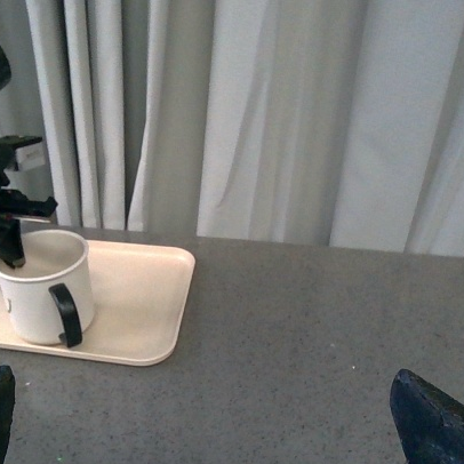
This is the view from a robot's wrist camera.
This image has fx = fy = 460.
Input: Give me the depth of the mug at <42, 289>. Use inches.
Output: The depth is 16.6 in.
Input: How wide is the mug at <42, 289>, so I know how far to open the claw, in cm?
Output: 8.6 cm, roughly.
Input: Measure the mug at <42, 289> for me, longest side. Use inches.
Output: It's about 4.8 in long.
